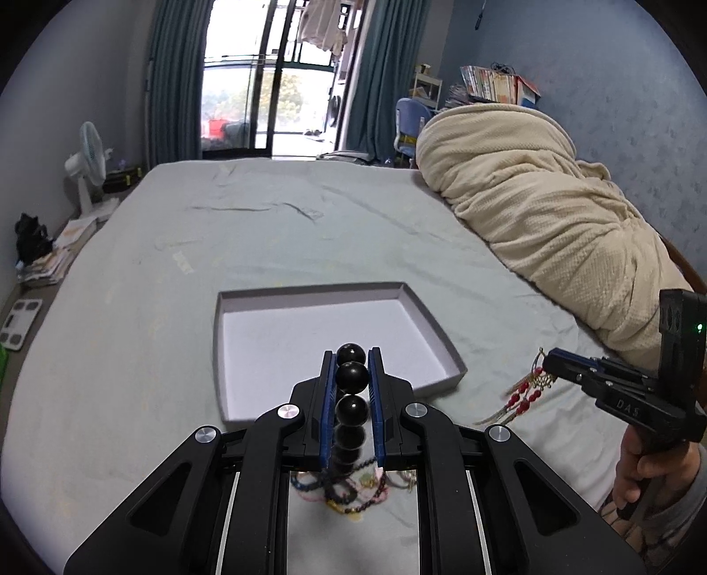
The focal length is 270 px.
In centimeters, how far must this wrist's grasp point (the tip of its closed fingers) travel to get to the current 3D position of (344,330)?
24.7

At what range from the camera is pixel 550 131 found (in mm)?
670

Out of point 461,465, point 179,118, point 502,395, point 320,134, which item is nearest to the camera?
point 461,465

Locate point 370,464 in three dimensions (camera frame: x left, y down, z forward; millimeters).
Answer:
(-17, 172, 234)

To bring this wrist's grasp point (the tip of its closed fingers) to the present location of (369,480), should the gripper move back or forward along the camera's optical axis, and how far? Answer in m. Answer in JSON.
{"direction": "forward", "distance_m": 0.089}

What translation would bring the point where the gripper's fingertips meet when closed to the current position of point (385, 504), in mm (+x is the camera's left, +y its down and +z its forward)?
(-31, 166, 69)

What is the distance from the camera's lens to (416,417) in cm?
7.0

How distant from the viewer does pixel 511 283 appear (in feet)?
1.976

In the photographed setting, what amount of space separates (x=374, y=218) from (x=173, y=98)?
205.8cm

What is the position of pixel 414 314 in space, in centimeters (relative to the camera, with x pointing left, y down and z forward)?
(-9.5, 3.4, 42.3)

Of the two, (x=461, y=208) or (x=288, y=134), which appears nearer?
(x=461, y=208)

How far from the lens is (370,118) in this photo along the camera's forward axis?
6.569 feet

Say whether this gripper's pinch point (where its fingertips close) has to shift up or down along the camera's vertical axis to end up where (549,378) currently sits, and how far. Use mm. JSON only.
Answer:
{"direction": "down", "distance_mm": 44}

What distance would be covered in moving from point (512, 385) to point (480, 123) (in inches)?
32.61

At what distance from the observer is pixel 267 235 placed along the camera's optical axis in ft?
1.738

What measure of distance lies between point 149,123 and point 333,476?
96.56 inches

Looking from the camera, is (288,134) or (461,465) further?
(288,134)

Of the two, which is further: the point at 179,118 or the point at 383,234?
the point at 179,118

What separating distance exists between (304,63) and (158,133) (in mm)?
2269

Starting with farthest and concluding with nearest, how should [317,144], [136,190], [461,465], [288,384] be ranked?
1. [317,144]
2. [136,190]
3. [288,384]
4. [461,465]

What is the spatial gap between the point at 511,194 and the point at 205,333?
2.633ft

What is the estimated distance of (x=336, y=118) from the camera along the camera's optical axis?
293.3cm

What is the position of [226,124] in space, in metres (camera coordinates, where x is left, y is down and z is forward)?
(1.173, -1.558, 1.961)

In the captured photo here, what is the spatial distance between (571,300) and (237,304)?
0.732m

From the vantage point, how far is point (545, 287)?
58.6 centimetres

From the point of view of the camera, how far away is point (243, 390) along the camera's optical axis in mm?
268

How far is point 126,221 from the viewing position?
0.473 metres
